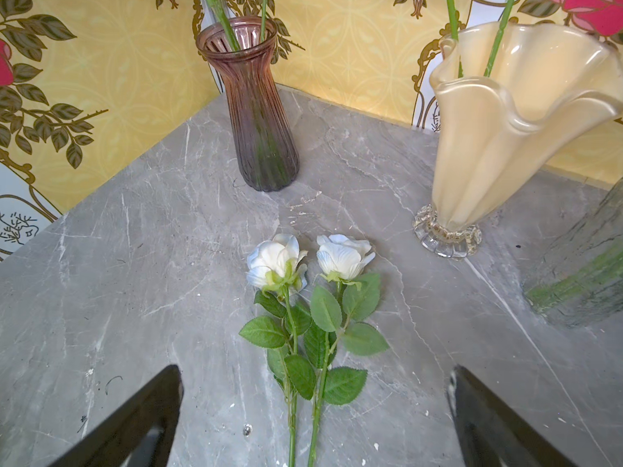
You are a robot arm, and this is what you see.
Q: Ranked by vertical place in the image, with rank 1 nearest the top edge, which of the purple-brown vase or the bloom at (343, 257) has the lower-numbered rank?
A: the purple-brown vase
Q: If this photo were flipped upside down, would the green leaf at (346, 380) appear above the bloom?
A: yes
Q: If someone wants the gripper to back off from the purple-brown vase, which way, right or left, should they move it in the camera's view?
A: right
